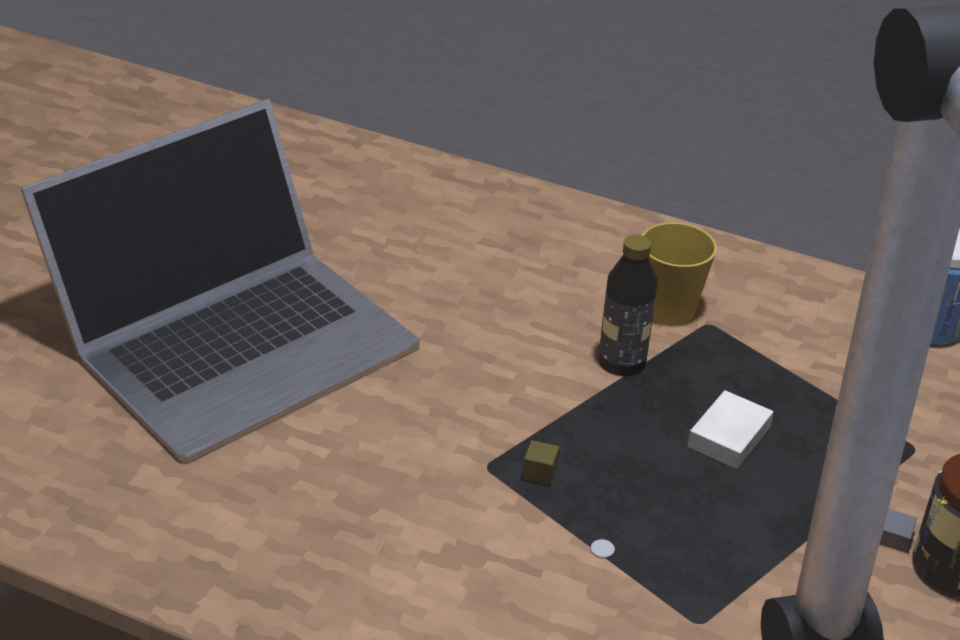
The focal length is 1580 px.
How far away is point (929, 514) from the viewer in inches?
60.56

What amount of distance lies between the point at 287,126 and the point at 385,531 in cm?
79.3

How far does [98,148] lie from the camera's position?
2.130 meters

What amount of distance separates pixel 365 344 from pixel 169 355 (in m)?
0.221

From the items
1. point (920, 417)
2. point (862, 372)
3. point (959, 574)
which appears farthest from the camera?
point (920, 417)

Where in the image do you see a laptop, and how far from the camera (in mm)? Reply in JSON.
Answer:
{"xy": [204, 283], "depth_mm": 1854}

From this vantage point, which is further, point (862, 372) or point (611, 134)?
point (611, 134)

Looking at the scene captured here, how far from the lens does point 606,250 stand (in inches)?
78.58

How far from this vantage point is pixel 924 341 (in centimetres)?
117.0

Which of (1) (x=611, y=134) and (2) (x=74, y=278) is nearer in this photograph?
(2) (x=74, y=278)

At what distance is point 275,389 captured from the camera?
5.700 feet

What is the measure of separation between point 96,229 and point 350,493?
42.8 centimetres

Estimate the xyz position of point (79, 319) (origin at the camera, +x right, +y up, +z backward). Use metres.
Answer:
(-0.448, 0.001, -1.763)

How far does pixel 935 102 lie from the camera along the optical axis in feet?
3.389

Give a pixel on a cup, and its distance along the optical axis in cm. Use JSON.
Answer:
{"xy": [679, 279], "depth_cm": 182.4}

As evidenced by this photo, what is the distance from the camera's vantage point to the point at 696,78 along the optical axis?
11.866ft

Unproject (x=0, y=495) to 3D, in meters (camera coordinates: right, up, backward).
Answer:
(-0.489, -0.179, -1.607)

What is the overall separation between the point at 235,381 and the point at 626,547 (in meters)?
0.475

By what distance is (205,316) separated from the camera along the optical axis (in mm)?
1832
